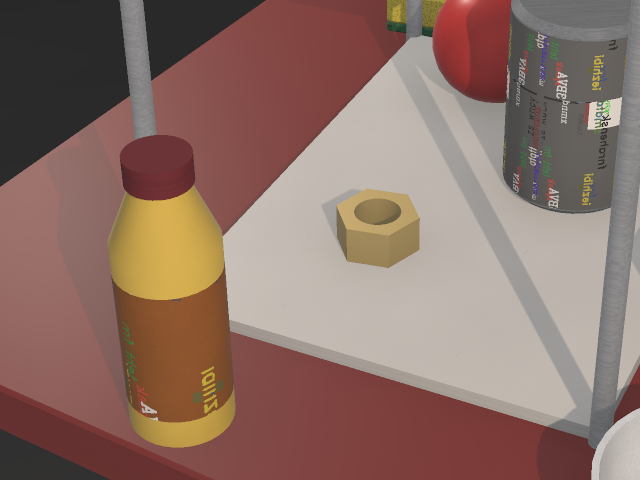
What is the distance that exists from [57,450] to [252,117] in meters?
0.276

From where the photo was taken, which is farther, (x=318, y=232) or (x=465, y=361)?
(x=318, y=232)

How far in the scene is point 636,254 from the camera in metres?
0.794

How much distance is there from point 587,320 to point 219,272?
19.7 cm

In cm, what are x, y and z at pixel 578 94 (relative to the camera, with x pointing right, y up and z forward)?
(13.0, 7.3, 78.0)

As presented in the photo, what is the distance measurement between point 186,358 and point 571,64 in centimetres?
25.1

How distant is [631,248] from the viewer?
0.627 meters

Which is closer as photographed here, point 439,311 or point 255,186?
point 439,311

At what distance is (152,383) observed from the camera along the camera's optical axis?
67.6 centimetres

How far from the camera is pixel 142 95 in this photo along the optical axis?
27.57 inches

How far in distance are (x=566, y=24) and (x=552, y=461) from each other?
22.1cm

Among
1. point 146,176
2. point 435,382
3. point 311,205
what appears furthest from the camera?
point 311,205

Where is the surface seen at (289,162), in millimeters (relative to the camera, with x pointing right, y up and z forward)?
(-17, 44, 888)

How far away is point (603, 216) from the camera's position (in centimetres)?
82.3

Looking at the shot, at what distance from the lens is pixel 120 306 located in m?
0.663

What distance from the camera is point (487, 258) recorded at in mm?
795

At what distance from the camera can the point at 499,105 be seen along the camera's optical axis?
36.24 inches
